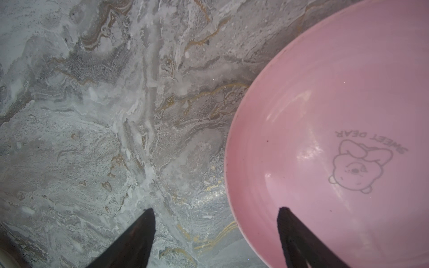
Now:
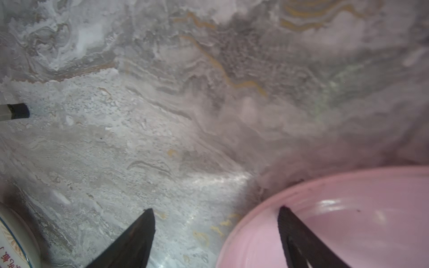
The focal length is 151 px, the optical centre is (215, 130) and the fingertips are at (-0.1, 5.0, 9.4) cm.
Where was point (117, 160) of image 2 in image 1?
[50, 158]
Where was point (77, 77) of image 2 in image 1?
[16, 114]
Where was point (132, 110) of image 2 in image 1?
[47, 120]
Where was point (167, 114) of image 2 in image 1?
[63, 113]
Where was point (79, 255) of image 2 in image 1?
[52, 259]
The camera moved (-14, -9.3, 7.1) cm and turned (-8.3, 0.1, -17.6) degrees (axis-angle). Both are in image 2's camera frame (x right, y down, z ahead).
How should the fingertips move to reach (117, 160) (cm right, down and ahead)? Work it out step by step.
Same point in image 1: (50, 158)
Lens distortion: small
Without the rotation = (50, 158) rotated by (8.3, -0.1, 17.6) degrees = (51, 85)
Shift in y = 85 - 160 = -75 px
Pixels from centre = 85 - 130 = -45 px
Depth = (focal length × move down - pixels from centre × move ahead) / shift = (151 × (-9.3) - (-45) × 7.1) / (-75) = (-1404.3 - (-319.5)) / (-75) = -1084.8 / (-75) = 14.5 cm
Right of the camera ≈ -9.5 cm
Down from the camera ≈ 2.7 cm
Offset = (right, down, depth) - fingertips = (-9.5, 2.7, 14.5) - (-0.1, 5.0, 9.4) = (-9.4, -2.3, 5.1) cm
Would closing now pinch that exact spot? no
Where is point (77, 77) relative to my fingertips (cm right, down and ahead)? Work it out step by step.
Same point in image 1: (16, 114)
Lens distortion: small
Without the rotation = (16, 114) rotated by (8.3, -0.1, 17.6) degrees = (22, 28)
Shift in x = 22 - 77 = -55 px
Pixels from centre = 22 - 215 = -193 px
Depth = (focal length × move right - pixels from centre × move ahead) / shift = (151 × (-14) - (-193) × 7.1) / (-55) = (-2114 - (-1370.3)) / (-55) = -743.7 / (-55) = 13.5 cm
Right of the camera ≈ -12.4 cm
Down from the camera ≈ -4.5 cm
Offset = (right, down, depth) - fingertips = (-12.4, -4.5, 13.5) - (-0.1, 5.0, 9.4) = (-12.3, -9.5, 4.1) cm
Would closing now pinch that exact spot? no
